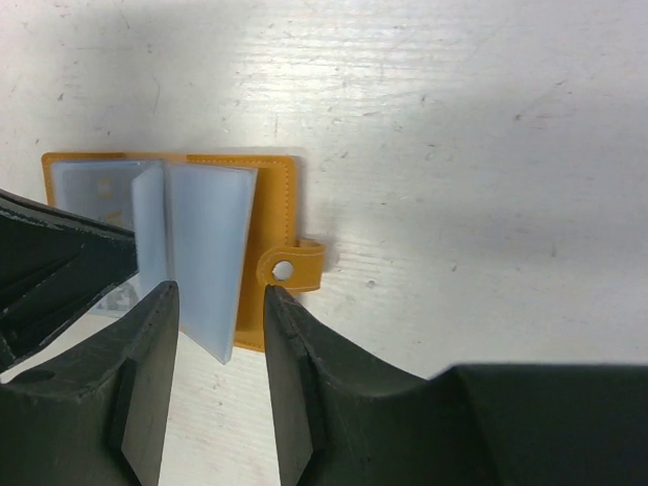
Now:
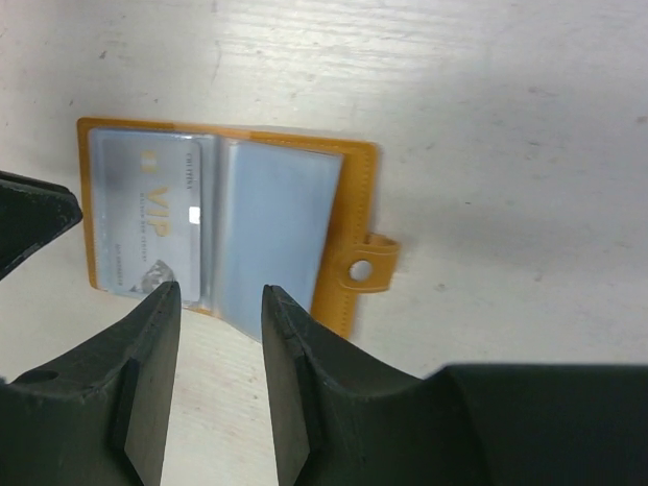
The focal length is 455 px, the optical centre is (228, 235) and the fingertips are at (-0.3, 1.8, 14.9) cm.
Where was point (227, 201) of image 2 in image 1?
[172, 218]
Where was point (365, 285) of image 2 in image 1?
[293, 284]
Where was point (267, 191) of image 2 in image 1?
[205, 207]
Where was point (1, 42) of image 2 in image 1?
out of view
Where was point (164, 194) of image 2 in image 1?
[119, 216]
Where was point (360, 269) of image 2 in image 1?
[282, 269]
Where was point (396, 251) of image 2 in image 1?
[321, 252]
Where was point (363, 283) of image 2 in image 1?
[289, 282]
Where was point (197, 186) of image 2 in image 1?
[146, 207]
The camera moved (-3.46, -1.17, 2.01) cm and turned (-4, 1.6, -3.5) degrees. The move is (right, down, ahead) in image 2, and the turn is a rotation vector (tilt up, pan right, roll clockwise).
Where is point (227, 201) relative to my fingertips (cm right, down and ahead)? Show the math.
In image 1: (172, 218)
Lens distortion: small
Without the rotation = (172, 218) rotated by (4, -1.6, 3.5) degrees = (161, 182)
Disparity in x = 161 - 227 = -66 px
Pixels from centre = 161 - 228 = -67 px
Depth = (focal length * move right - pixels from centre * move ahead) / disparity = (455 * (-3.46) - (-67) * 2.01) / (-66) = (-1574.3 - (-134.67)) / (-66) = -1439.63 / (-66) = 21.8 cm
Right of the camera = (x - centre x) * depth / focal length = (227 - 228) * 21.8 / 455 = 0.0 cm
Down from the camera = (y - centre y) * depth / focal length = (201 - 235) * 21.8 / 455 = -1.6 cm
Offset = (right, down, depth) - fingertips = (0.0, -1.6, 21.8) - (-0.3, 1.8, 14.9) = (0.3, -3.4, 6.9) cm
Is that point where the fingertips would close? no
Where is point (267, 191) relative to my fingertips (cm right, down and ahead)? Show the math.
In image 1: (205, 207)
Lens distortion: small
Without the rotation = (205, 207) rotated by (4, -1.6, 3.5) degrees = (195, 173)
Disparity in x = 195 - 267 = -72 px
Pixels from centre = 195 - 228 = -33 px
Depth = (focal length * move right - pixels from centre * move ahead) / disparity = (455 * (-3.46) - (-33) * 2.01) / (-72) = (-1574.3 - (-66.33)) / (-72) = -1507.97 / (-72) = 20.9 cm
Right of the camera = (x - centre x) * depth / focal length = (267 - 228) * 20.9 / 455 = 1.8 cm
Down from the camera = (y - centre y) * depth / focal length = (191 - 235) * 20.9 / 455 = -2.0 cm
Offset = (right, down, depth) - fingertips = (1.8, -2.0, 20.9) - (-0.3, 1.8, 14.9) = (2.1, -3.8, 6.0) cm
Is that point where the fingertips would close? no
